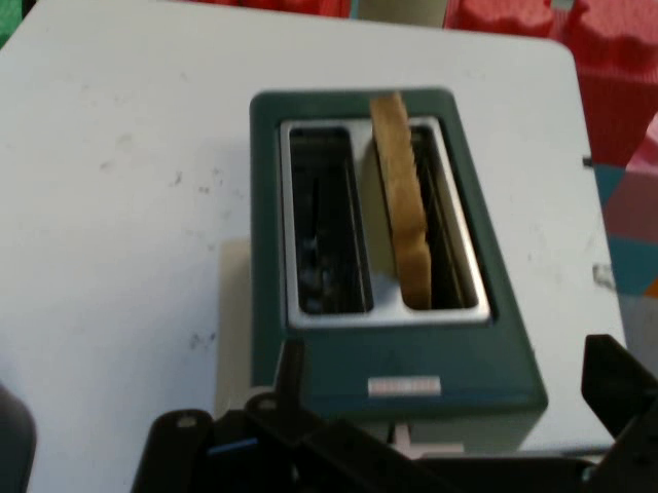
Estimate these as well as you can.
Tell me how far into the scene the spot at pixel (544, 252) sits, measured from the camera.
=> About 20.7in.
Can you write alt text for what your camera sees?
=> A slice of bread sticks up from the right slot of a dark green toaster on a white tabletop, with dark gripper parts in the foreground.
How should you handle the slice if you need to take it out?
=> Grip the raised end gently so it doesn't crumble, and pull it up along the slot without scraping the metal edges.
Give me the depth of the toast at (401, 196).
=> About 10.9in.
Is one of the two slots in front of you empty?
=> Yes, the left slot has nothing in it.
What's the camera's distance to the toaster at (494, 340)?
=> About 11.1in.
